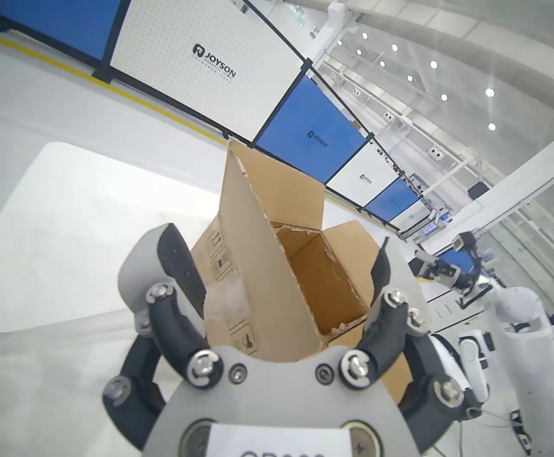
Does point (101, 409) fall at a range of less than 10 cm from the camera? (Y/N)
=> N.
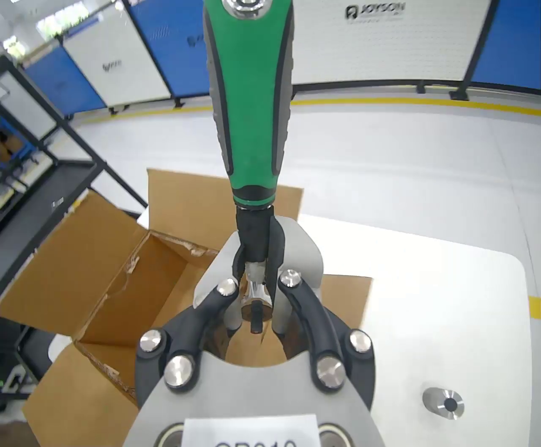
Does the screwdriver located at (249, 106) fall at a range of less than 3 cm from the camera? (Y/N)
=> N.
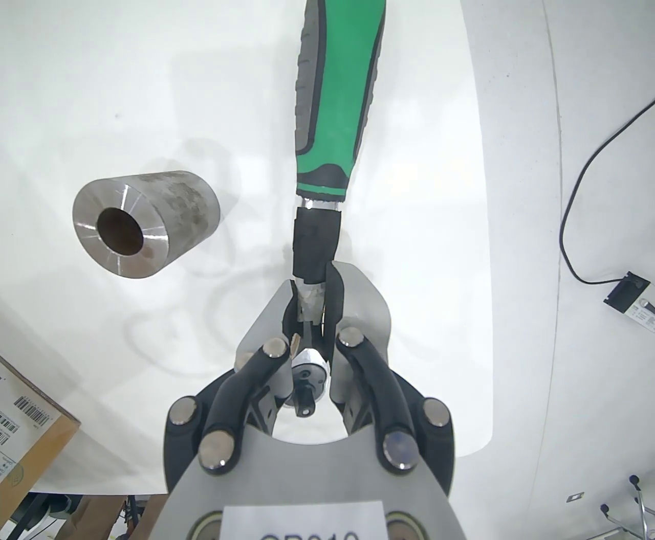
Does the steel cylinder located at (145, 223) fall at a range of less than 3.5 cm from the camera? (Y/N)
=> N.
